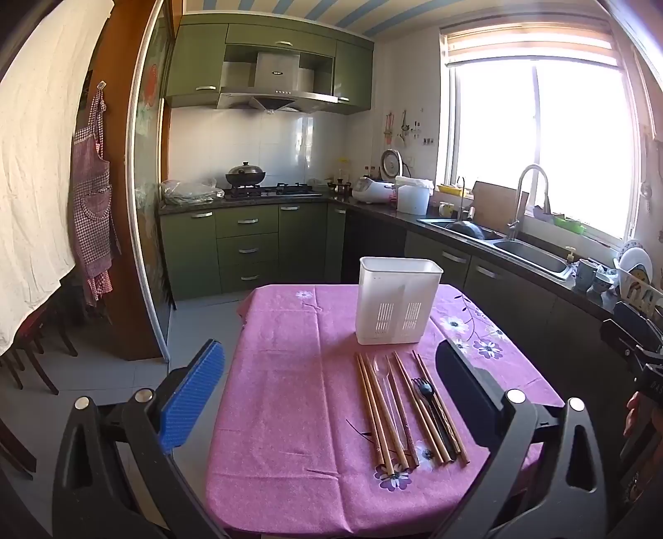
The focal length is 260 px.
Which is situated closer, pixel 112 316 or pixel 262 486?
pixel 262 486

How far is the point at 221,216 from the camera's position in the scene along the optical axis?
164.4 cm

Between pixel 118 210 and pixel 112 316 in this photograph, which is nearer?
pixel 118 210

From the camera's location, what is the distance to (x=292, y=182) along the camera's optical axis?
2.323 meters

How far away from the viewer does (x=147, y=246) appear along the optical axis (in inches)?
46.16

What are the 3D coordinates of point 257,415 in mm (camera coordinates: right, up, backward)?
(-101, -203, -309)

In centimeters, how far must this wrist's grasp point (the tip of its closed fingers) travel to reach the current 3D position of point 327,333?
38.2

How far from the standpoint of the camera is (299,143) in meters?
2.216

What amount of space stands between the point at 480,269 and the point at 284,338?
2.643ft

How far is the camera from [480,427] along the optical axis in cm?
6.2

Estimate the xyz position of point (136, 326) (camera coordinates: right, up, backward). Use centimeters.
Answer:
(-106.2, -30.0, -108.8)

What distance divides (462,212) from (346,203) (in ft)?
2.579

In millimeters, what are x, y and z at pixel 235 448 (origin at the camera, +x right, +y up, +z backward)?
(-120, -226, -251)

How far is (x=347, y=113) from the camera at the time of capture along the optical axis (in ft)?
7.312

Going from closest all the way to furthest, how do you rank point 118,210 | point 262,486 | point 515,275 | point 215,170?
point 262,486 < point 515,275 < point 118,210 < point 215,170

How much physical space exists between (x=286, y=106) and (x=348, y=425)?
92.88 inches

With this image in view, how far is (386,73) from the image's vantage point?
1.769 metres

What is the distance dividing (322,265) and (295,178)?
88.8cm

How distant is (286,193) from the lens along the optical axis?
6.429 feet

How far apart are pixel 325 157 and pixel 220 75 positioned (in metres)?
1.328

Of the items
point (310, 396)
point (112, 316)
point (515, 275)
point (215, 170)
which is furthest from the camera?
point (215, 170)

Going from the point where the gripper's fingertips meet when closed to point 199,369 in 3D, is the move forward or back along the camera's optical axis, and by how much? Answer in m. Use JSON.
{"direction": "back", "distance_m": 0.046}

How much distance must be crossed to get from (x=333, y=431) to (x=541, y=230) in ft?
4.704

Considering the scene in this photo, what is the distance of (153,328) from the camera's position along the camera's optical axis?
44.06 inches

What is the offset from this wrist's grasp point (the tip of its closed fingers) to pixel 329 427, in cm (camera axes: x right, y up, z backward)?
(0.1, -17.8, -17.0)

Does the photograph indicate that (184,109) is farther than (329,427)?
Yes

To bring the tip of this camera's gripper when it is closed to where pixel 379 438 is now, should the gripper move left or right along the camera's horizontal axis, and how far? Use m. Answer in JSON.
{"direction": "right", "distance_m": 0.067}
